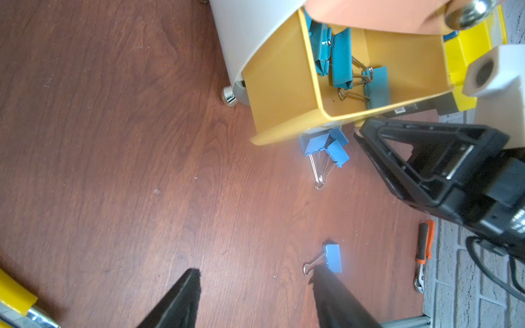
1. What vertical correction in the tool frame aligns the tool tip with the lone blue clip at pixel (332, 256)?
The gripper should go 8.0 inches down.
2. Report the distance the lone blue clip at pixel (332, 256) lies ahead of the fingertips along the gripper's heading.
6.8 inches more.
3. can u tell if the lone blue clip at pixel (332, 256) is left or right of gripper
Right, judging by the image.
